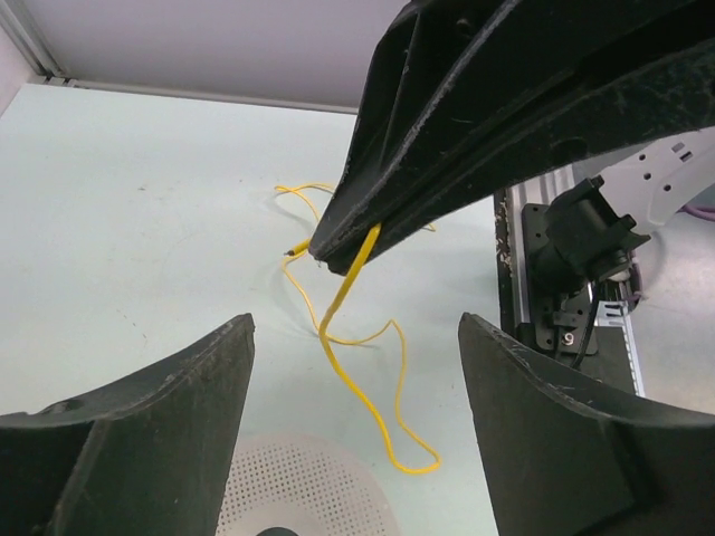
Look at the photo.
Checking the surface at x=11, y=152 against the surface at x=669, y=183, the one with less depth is the surface at x=669, y=183.
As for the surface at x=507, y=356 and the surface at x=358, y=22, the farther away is the surface at x=358, y=22.
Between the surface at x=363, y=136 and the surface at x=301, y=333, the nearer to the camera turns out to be the surface at x=363, y=136.
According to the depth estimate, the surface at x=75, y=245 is 52.9 centimetres from the camera.
